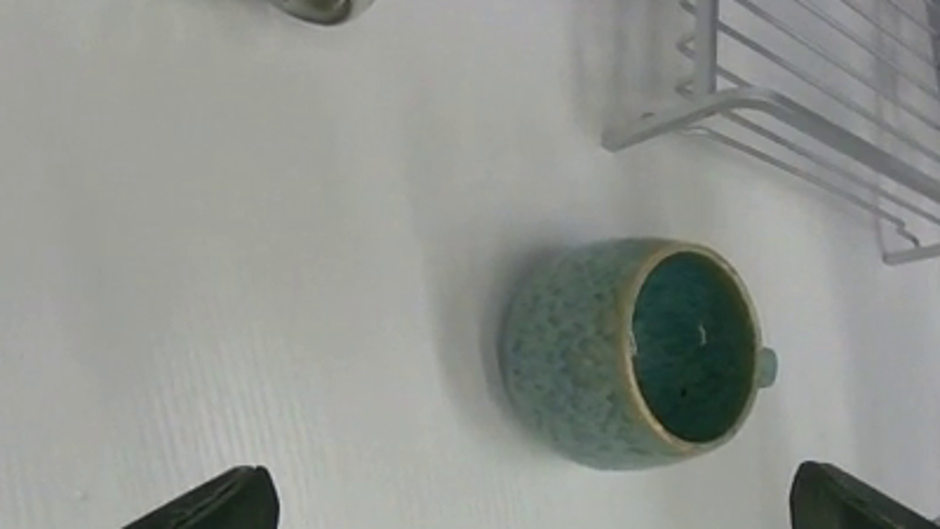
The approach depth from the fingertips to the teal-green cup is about 22.6 cm.
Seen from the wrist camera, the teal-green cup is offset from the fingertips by 6.1 cm to the right.
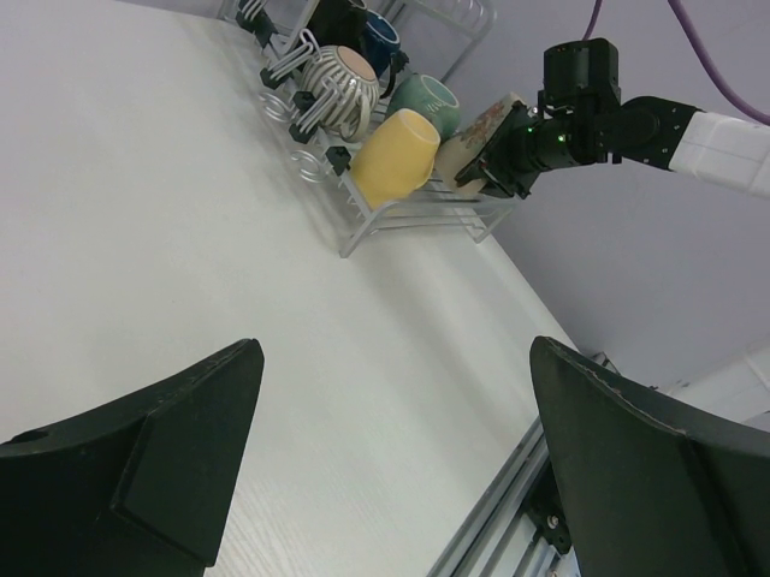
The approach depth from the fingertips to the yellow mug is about 36.1 cm.
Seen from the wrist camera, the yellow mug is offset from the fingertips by 0.4 cm to the left.
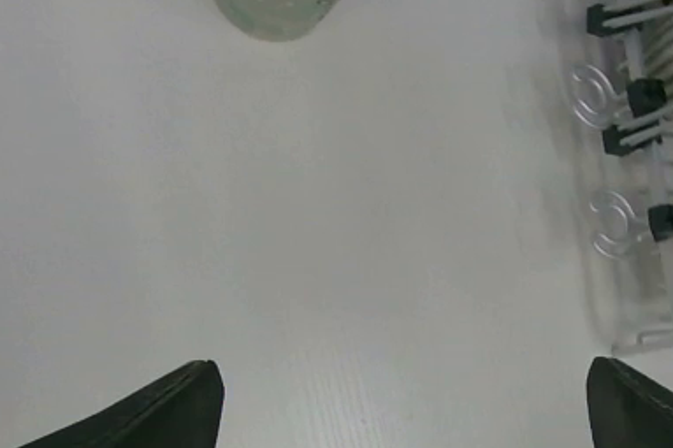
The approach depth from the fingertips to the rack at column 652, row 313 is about 25.1 cm.
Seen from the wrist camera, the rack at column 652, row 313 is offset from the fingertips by 19.6 cm to the right.
